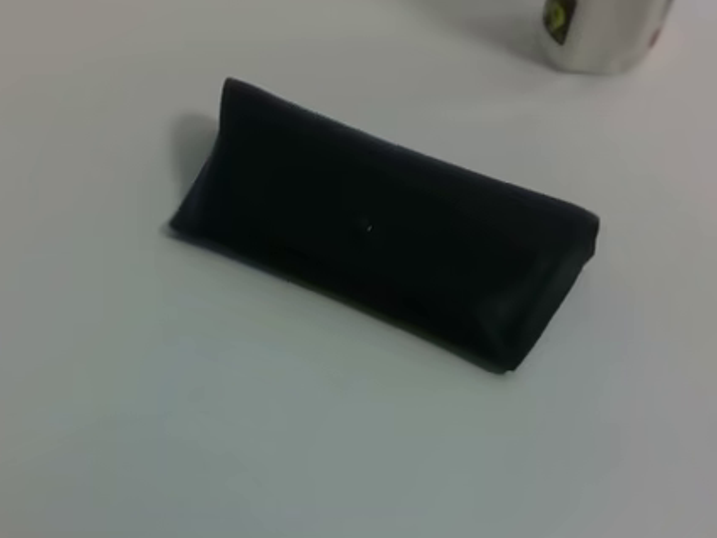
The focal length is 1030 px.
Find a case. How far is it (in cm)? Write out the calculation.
Position in the image: (384, 222)
Edge pixels: (209, 159), (564, 300)
Size in the image = sqrt((564 - 209)^2 + (300 - 159)^2) = 382 px
True size ≈ 14.9 cm
Depth = focal length * true size / size in the image = 1030 * 14.9 / 382 = 40.2 cm
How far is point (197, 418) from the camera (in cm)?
37.5
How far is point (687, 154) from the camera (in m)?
0.449
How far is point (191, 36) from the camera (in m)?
0.479
